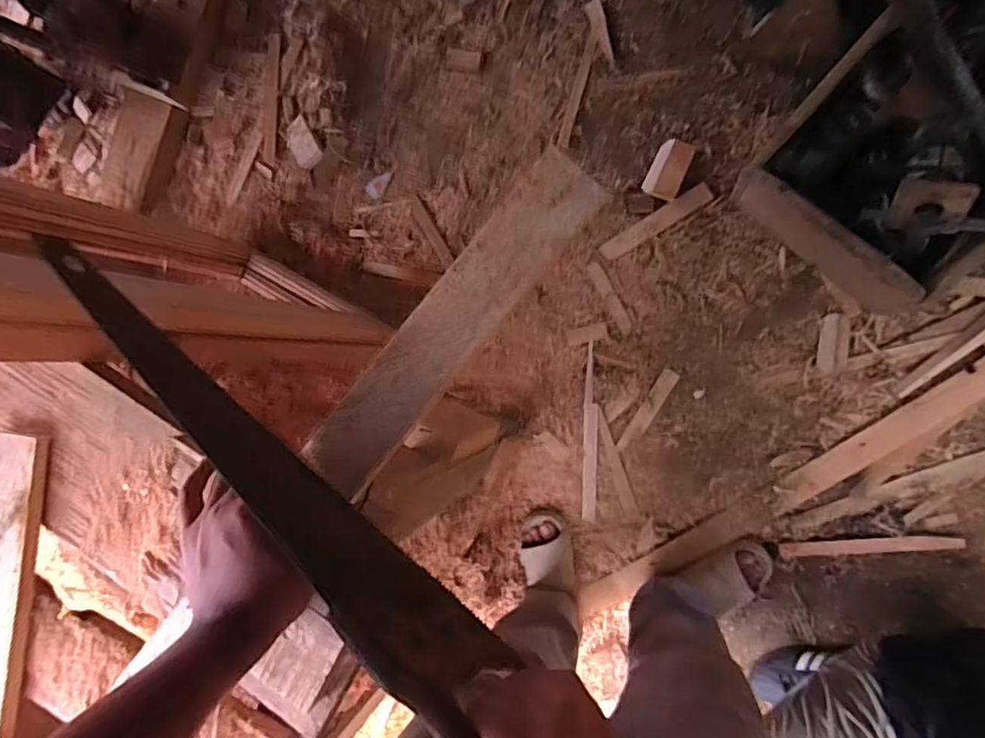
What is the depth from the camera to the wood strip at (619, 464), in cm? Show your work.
Opposite edges: (598, 410), (633, 518)
True size across the view ~ 23.3 cm
Size in pixels = sqrt((633 - 598)**2 + (518 - 410)**2) = 114 px
Focal length ~ 570 px
Depth = focal length * true size / size in pixels = 570 * 23.3 / 114 = 116.5 cm
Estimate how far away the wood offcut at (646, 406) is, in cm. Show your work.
Opposite edges: (673, 370), (619, 451)
True size across the view ~ 19.4 cm
Size in pixels = sqrt((673 - 619)**2 + (451 - 370)**2) = 97 px
Depth = focal length * true size / size in pixels = 570 * 19.4 / 97 = 114.0 cm
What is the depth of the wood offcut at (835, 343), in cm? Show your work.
Opposite edges: (837, 313), (829, 373)
True size across the view ~ 11.2 cm
Size in pixels = sqrt((837 - 829)**2 + (373 - 313)**2) = 61 px
Depth = focal length * true size / size in pixels = 570 * 11.2 / 61 = 104.7 cm
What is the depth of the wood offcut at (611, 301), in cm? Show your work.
Opposite edges: (590, 262), (629, 332)
True size across the view ~ 16.0 cm
Size in pixels = sqrt((629 - 590)**2 + (332 - 262)**2) = 80 px
Depth = focal length * true size / size in pixels = 570 * 16.0 / 80 = 114.0 cm
